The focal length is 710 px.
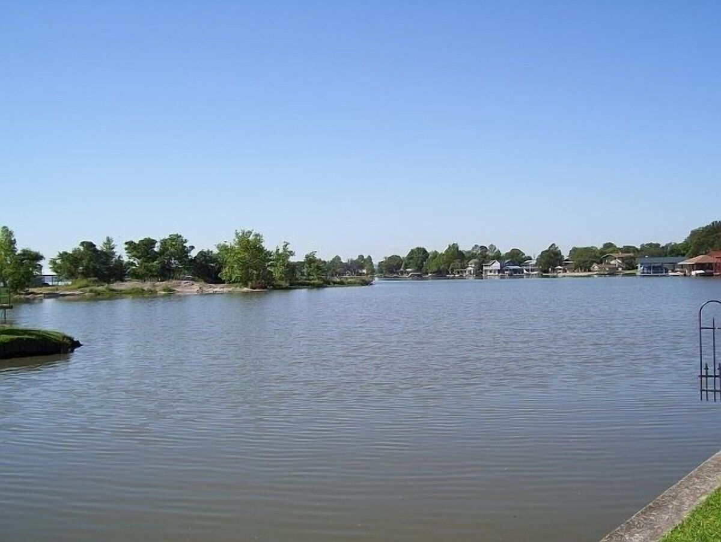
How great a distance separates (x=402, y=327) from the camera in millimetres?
37688

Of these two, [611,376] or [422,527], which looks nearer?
[422,527]

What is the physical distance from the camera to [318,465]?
1071 cm

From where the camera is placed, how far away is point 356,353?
25.7 meters

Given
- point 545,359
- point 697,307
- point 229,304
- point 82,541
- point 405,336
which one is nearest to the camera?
point 82,541

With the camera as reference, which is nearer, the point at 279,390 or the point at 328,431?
the point at 328,431

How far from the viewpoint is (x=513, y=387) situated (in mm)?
17266

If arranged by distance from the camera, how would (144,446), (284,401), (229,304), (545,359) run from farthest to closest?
1. (229,304)
2. (545,359)
3. (284,401)
4. (144,446)

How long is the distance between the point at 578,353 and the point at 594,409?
32.9 feet

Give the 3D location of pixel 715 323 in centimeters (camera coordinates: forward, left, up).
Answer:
(3378, -1695, -251)

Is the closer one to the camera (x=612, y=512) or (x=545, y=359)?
(x=612, y=512)

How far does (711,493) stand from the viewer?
296 inches

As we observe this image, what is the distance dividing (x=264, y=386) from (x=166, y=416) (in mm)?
4063

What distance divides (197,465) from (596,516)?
235 inches

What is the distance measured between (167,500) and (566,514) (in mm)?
5111

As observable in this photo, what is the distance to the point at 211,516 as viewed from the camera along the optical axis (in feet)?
28.7

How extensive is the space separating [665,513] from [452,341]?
21759mm

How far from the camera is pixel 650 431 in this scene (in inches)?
487

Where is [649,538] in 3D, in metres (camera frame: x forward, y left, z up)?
(6.62, -2.70, -2.50)

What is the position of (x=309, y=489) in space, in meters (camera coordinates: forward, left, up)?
(9.63, 0.70, -2.97)

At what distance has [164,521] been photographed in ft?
28.3

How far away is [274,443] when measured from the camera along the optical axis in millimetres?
12258

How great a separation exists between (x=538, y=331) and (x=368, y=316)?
16665mm
